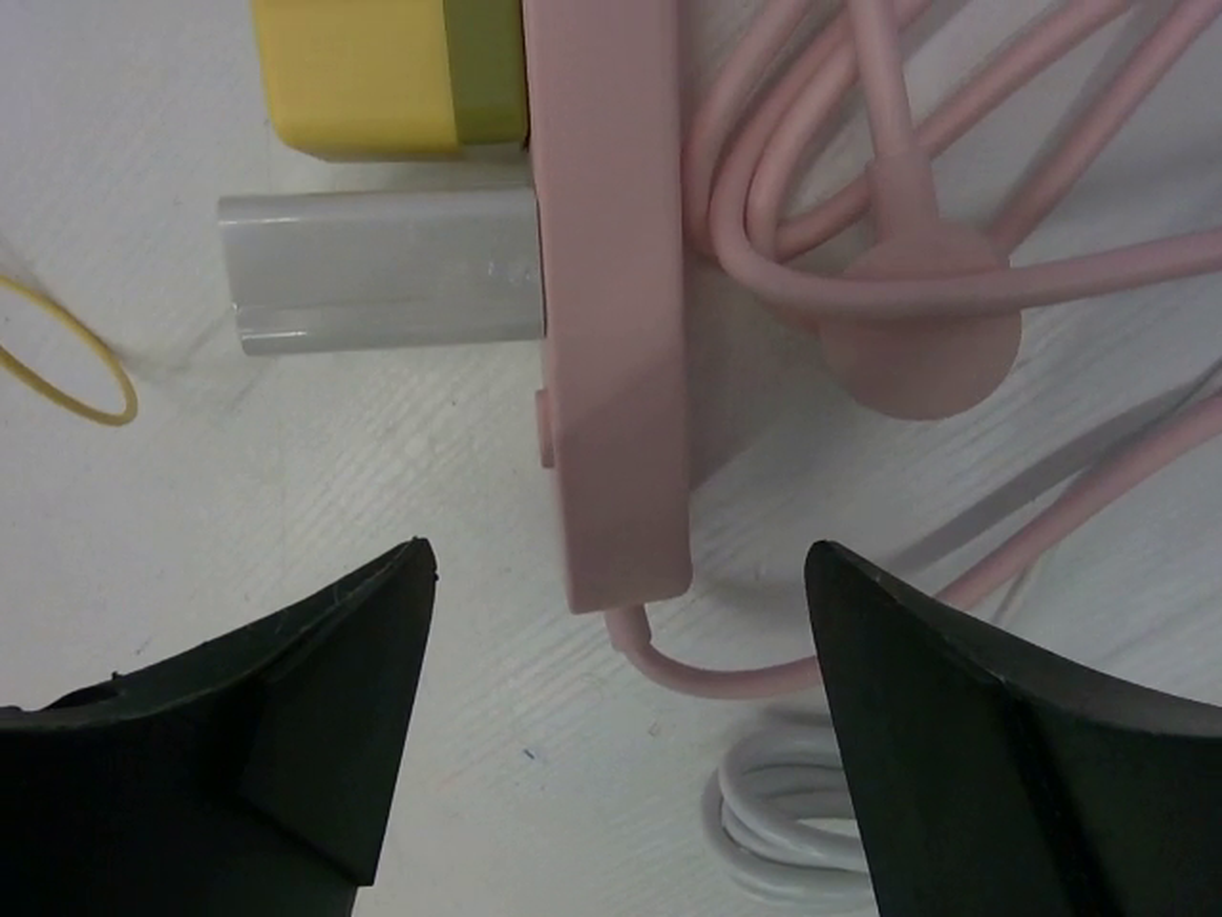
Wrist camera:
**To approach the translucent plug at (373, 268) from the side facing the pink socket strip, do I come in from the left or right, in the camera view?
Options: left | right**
right

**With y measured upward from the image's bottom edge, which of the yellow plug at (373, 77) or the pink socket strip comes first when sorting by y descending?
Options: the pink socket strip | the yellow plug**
the yellow plug

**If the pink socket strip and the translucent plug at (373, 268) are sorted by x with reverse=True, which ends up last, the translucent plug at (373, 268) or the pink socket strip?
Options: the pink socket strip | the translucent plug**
the translucent plug

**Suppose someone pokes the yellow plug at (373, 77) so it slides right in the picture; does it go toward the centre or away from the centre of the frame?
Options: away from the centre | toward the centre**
toward the centre

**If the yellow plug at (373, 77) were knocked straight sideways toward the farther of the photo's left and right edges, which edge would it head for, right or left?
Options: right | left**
right

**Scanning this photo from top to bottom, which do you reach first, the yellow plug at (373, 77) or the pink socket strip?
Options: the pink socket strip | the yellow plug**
the yellow plug

